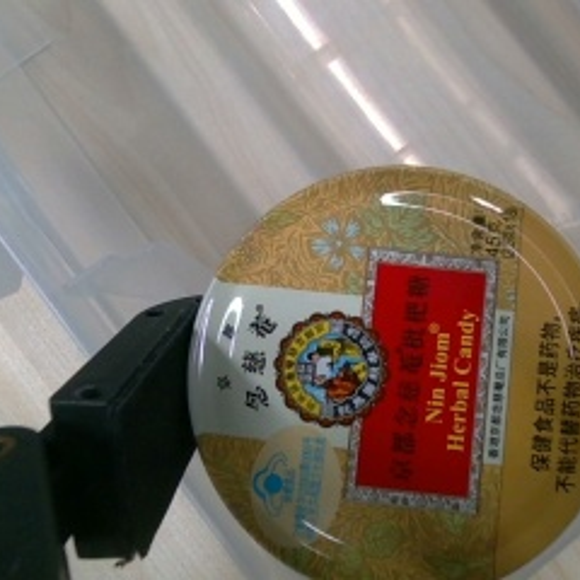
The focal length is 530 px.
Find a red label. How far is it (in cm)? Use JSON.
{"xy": [416, 453], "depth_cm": 8.0}
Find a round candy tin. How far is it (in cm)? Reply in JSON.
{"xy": [402, 390], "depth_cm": 8.0}
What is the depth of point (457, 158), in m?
0.21
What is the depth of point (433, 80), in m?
0.22
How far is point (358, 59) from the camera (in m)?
0.21
